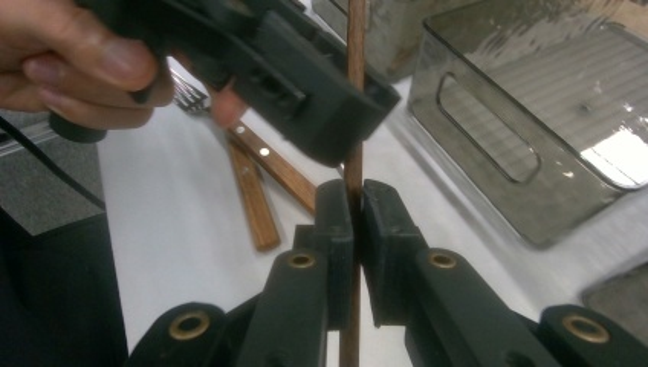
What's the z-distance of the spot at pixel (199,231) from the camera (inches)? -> 8.8
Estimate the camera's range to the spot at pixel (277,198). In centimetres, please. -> 23.6
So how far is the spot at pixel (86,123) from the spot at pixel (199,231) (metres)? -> 0.094
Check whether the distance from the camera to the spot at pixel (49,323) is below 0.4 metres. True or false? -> true
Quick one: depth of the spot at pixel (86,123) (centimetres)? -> 15.9
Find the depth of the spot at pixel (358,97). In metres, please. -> 0.085
